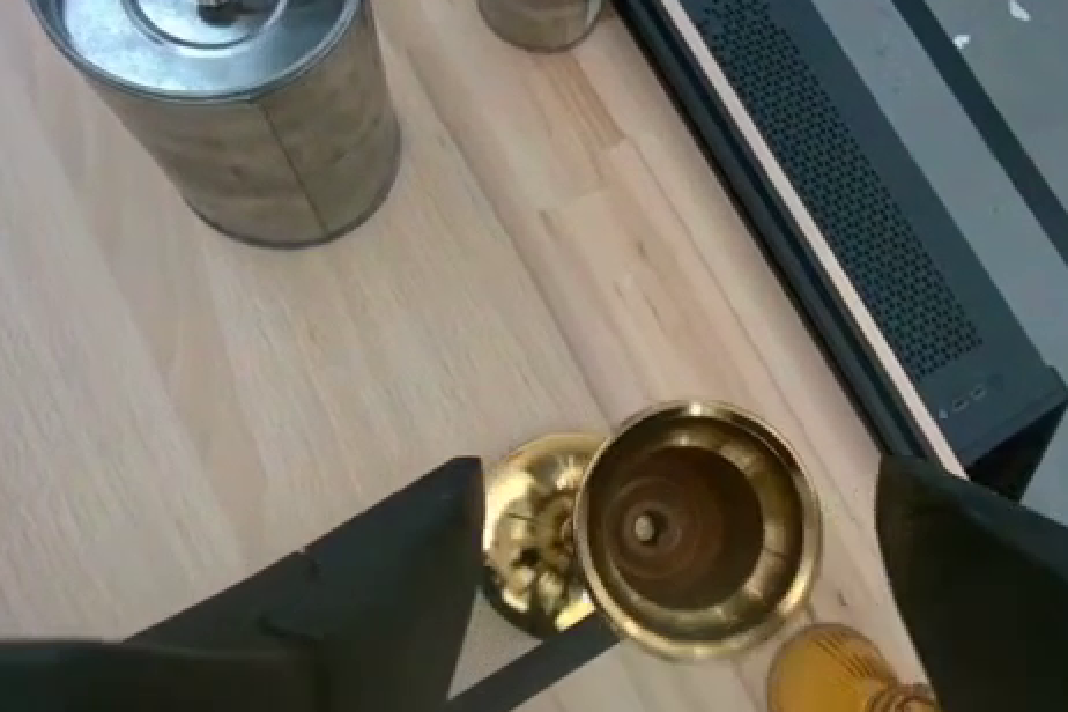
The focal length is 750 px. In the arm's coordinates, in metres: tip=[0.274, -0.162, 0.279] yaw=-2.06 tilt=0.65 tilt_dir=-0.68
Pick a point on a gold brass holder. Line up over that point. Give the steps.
Gold brass holder: at (690, 532)
Spot straight below the gripper: (686, 484)
Error right in the image ≈ -0.001 m
Error up in the image ≈ -0.007 m
Image right, in the arm's axes = (cos(yaw), sin(yaw)) = (cos(-2.06), sin(-2.06)) = (-0.470, -0.883)
Image up, in the arm's axes = (-sin(yaw), cos(yaw)) = (0.883, -0.470)
Move = error right × image right + error up × image up = -0.001 × (-0.470, -0.883) + (-0.007) × (0.883, -0.470) = (-0.006, 0.004) m
Goal = tip + move = (0.274, -0.162) + (-0.006, 0.004) = (0.268, -0.158) m
Distance to move = √((-0.006)² + 0.004²) = 0.007 m
Lined up before moving (within 0.02 m)? 0.007 < 0.02, so yes
